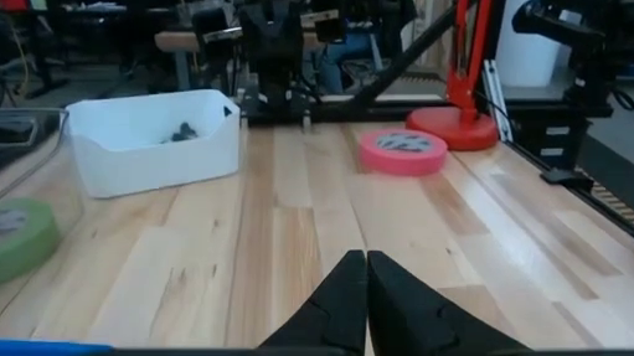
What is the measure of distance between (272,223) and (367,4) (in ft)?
6.084

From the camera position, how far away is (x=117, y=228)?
1.353 feet

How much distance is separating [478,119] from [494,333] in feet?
2.096

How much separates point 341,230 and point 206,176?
0.651 feet

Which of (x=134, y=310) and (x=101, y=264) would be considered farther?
(x=101, y=264)

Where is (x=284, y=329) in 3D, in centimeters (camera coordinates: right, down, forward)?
(-0.5, 2.4, 6.4)

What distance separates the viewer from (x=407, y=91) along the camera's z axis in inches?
34.08

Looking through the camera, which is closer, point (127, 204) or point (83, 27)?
point (127, 204)

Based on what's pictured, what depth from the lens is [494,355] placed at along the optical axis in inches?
1.59

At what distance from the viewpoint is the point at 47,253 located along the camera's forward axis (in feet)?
1.200

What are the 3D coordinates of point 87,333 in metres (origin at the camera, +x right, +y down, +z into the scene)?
(-0.168, 0.114, 0.292)

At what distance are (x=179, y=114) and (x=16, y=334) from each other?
363 mm

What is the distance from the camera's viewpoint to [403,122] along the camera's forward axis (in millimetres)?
732

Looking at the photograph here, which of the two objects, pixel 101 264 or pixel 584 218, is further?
pixel 584 218

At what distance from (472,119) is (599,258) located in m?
0.319

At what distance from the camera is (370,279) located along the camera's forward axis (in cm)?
8.6

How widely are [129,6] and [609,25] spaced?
405.7 cm

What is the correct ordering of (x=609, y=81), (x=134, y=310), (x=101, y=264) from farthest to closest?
(x=609, y=81) > (x=101, y=264) > (x=134, y=310)

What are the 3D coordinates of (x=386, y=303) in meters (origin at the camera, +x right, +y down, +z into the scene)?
(0.014, 0.025, 0.078)

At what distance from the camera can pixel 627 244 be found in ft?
1.250

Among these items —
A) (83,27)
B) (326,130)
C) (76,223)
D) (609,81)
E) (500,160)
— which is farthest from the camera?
(83,27)

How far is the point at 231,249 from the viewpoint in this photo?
0.378m

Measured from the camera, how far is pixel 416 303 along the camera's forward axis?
2.84 inches
